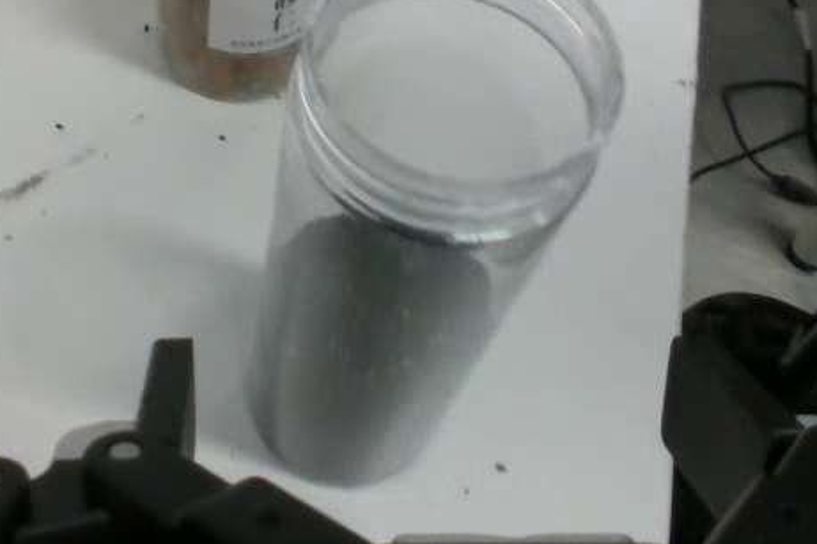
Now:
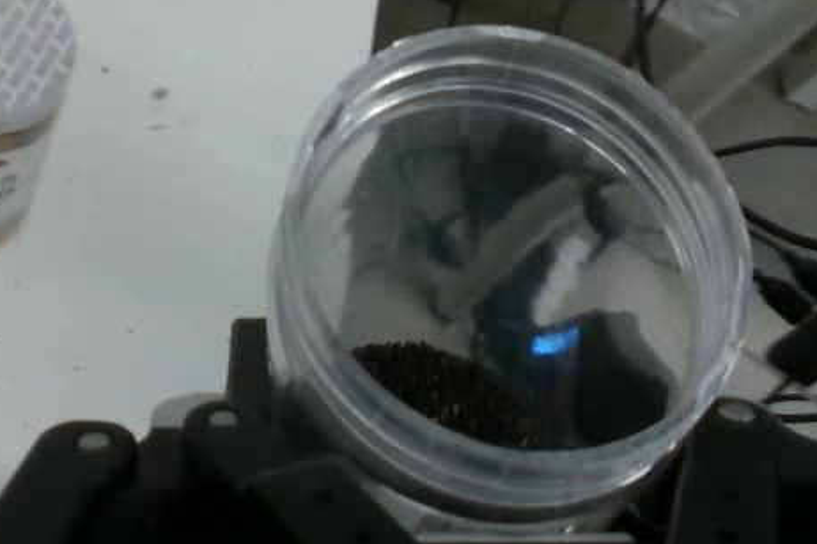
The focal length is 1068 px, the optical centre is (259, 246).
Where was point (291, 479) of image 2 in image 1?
on the gripper
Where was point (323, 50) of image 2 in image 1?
out of view
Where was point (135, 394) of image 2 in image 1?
hidden
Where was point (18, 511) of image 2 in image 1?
on the gripper
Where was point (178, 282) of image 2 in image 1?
[489, 122]
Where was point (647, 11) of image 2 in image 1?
out of view
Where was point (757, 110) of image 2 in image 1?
out of view
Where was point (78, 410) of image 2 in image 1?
hidden
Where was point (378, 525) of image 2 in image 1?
on the gripper
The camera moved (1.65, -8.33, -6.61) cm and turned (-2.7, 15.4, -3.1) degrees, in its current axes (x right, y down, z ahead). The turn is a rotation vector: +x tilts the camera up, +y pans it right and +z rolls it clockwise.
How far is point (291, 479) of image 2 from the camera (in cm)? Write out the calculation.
In image 1: it moves with the camera, so can't triangulate
Estimated depth ~ 12.0 cm
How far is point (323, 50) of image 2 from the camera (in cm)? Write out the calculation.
In image 1: out of view, so can't triangulate
Estimated depth ~ 58.1 cm
